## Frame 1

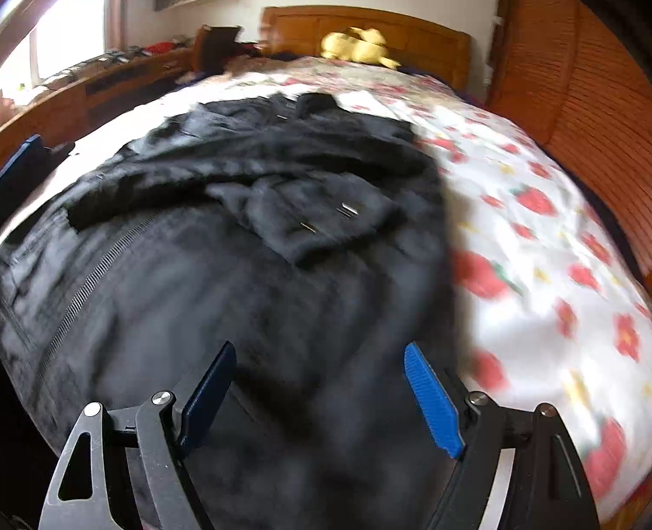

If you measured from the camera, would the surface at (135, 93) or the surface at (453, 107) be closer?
The surface at (453, 107)
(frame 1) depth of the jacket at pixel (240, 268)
165 millimeters
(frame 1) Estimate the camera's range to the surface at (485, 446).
45 millimeters
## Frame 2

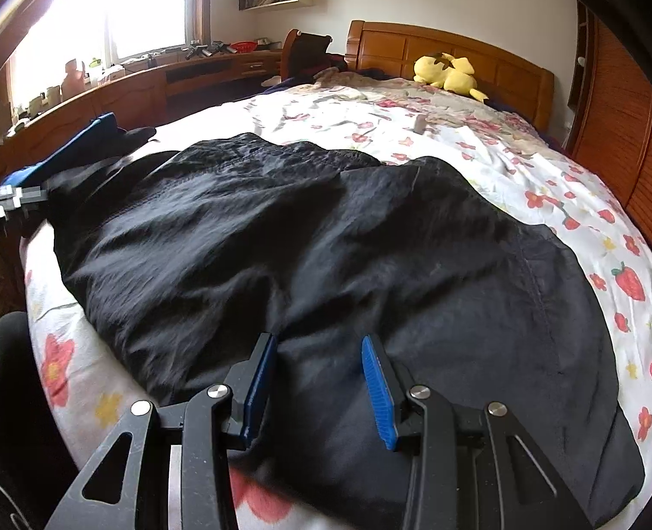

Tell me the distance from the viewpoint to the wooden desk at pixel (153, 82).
803 millimeters
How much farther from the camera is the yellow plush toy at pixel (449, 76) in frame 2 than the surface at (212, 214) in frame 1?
868 millimeters
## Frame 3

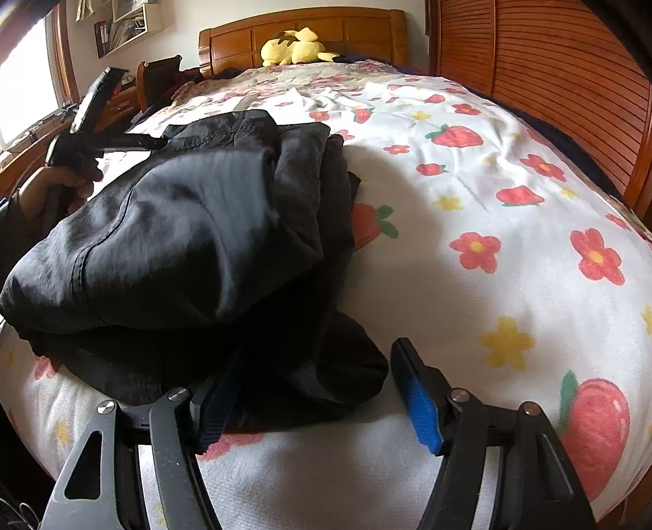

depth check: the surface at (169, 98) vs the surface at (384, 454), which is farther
The surface at (169, 98)
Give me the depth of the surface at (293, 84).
957 millimeters
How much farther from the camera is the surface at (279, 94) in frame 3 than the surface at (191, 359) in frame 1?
670 millimeters
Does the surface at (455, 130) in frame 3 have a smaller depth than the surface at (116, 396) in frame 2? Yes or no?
No
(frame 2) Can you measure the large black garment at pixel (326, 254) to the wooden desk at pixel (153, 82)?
1316 millimeters
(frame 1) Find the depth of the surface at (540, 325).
156 millimeters
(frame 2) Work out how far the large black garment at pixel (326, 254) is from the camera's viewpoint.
157 millimeters
